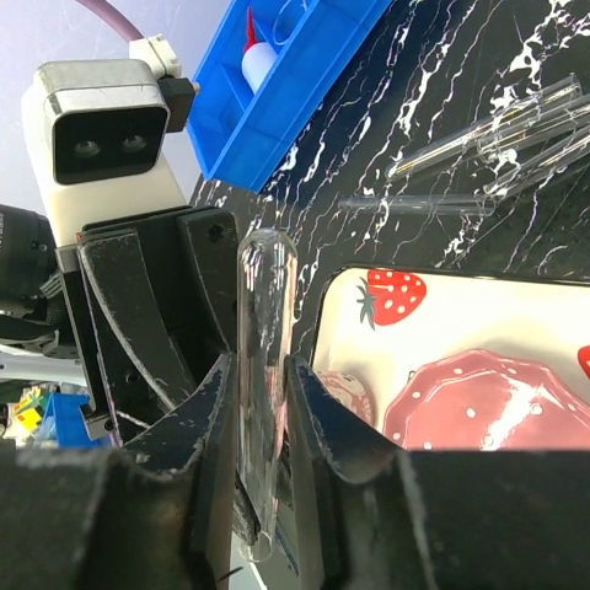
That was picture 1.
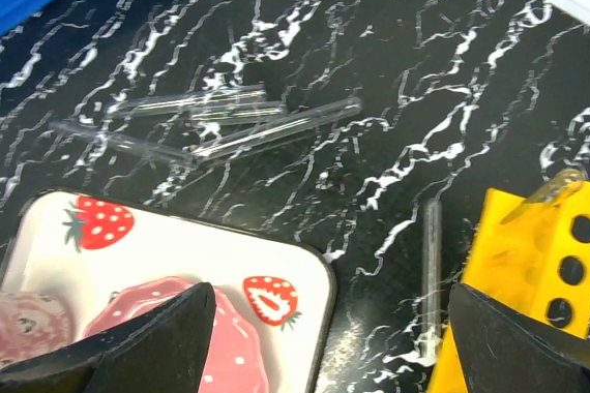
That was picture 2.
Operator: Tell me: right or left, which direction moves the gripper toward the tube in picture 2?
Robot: Left.
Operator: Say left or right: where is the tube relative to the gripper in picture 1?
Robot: Right.
